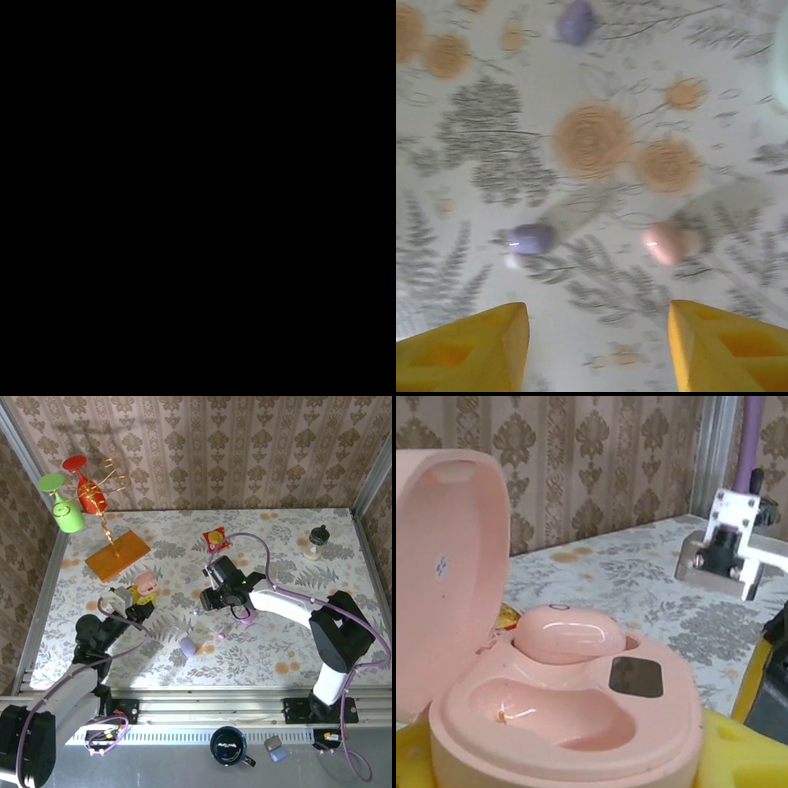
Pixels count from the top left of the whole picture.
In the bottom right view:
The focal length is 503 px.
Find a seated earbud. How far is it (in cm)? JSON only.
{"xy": [566, 633], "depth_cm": 9.1}
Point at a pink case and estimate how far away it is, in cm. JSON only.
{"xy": [570, 783], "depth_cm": 5.6}
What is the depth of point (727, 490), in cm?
23.1
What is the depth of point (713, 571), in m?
0.242
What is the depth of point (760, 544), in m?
0.238
